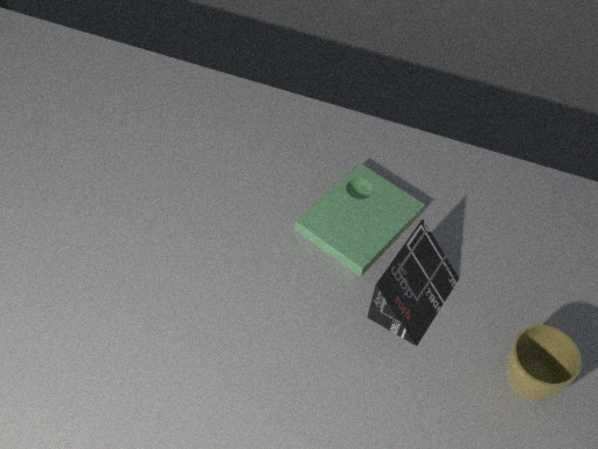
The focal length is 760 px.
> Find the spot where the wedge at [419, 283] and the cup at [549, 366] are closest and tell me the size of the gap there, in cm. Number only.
7.3
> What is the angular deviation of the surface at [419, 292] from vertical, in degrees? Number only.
43
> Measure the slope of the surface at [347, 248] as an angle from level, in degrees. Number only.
1
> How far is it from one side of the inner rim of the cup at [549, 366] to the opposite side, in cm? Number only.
5.1
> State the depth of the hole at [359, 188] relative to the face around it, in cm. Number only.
1.0
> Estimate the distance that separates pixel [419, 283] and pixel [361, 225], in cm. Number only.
8.7
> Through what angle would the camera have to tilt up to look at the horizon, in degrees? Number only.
53
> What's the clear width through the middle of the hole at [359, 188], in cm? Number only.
2.7
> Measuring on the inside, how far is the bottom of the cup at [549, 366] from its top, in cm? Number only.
4.2
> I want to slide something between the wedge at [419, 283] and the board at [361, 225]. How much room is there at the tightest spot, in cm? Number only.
2.0
